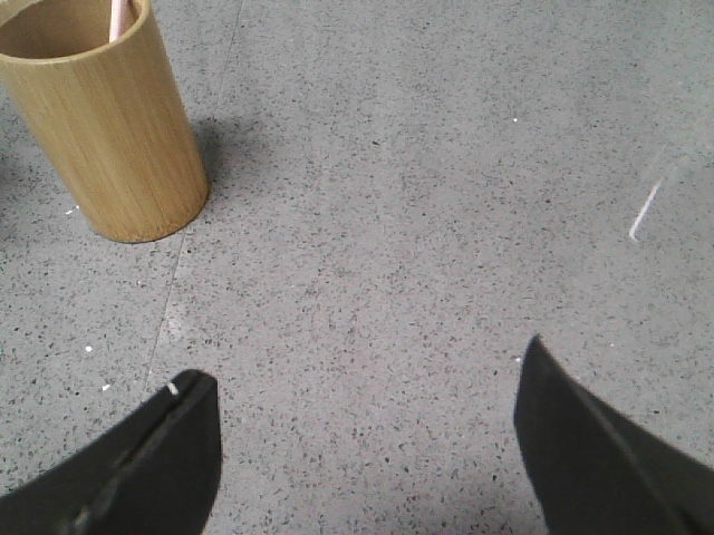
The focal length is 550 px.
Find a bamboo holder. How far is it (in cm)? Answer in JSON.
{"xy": [97, 100], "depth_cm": 26.6}
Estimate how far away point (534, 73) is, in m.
0.448
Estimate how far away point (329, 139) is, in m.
0.405
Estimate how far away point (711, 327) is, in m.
0.308
